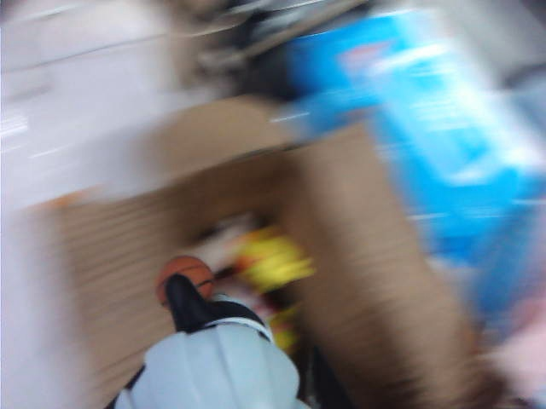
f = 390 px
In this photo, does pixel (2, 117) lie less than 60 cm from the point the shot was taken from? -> yes
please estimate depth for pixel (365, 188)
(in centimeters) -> 26.1 cm.
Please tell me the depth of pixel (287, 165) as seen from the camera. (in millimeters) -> 280 mm from the camera.
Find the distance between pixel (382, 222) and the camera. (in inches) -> 10.0 in from the camera.
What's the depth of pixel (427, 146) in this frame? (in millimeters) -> 279 mm, roughly.
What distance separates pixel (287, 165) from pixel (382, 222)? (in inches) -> They're about 3.1 in apart.
